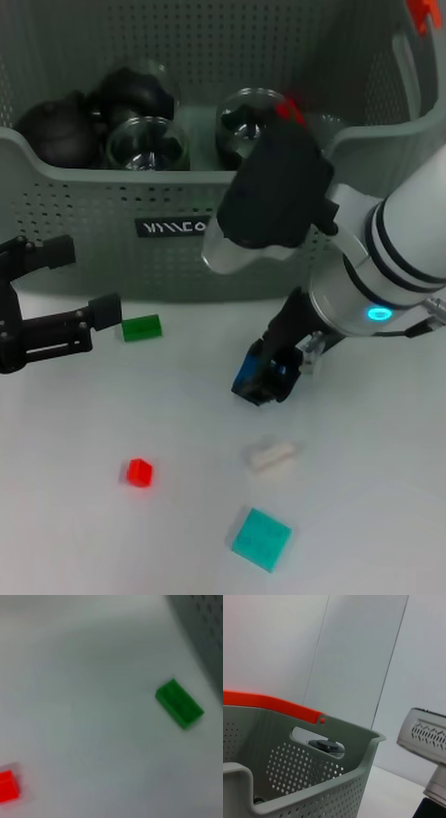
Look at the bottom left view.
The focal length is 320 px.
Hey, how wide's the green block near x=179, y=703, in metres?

Side to side, the width of the green block near x=179, y=703 is about 0.019 m.

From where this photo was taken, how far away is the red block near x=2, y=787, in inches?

The estimated depth of the red block near x=2, y=787 from the camera is 7.8 in.

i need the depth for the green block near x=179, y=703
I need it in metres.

Measured from the camera, the green block near x=179, y=703 is 0.222 m away.

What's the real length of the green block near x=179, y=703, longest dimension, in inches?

The actual length of the green block near x=179, y=703 is close to 1.3 in.

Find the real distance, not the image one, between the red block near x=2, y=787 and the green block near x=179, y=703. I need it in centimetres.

The 3D distance between the red block near x=2, y=787 and the green block near x=179, y=703 comes to 12.6 cm.

